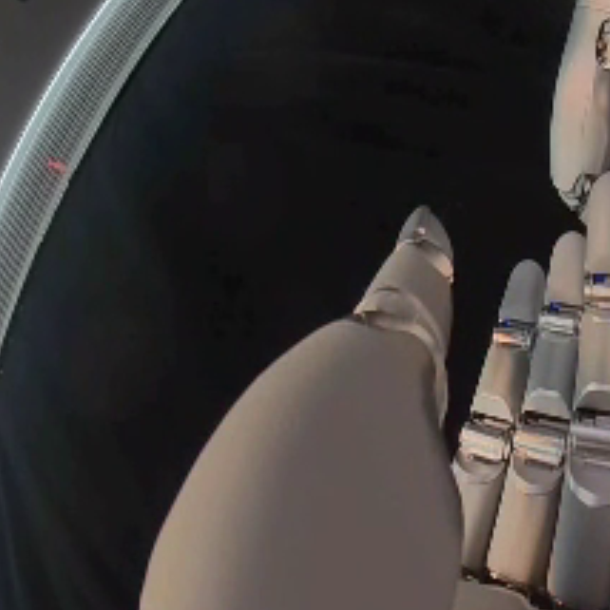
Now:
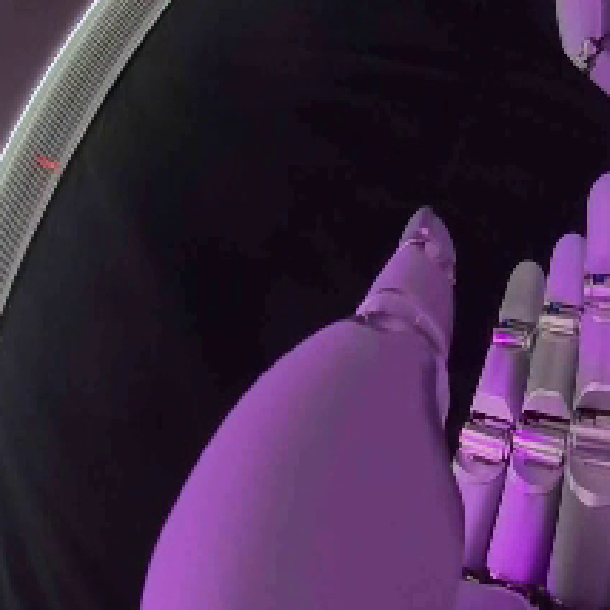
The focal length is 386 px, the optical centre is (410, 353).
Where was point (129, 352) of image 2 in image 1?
[138, 355]
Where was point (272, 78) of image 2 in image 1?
[280, 81]
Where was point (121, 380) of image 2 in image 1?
[130, 383]
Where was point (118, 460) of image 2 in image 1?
[127, 462]
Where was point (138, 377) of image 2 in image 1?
[147, 380]
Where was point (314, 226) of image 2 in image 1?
[324, 231]
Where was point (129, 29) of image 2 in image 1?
[137, 32]
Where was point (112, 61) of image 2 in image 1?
[120, 64]
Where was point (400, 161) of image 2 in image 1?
[409, 165]
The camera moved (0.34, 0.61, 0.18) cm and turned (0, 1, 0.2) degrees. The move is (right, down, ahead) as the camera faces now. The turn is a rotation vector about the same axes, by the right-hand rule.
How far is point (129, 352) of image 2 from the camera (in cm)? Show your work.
Same point in image 1: (138, 355)
Lens distortion: too large to triangulate
Depth by eye ≈ 65.1 cm
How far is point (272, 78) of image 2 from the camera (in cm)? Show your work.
Same point in image 1: (280, 81)
Lens distortion: too large to triangulate
Depth by eye ≈ 76.8 cm
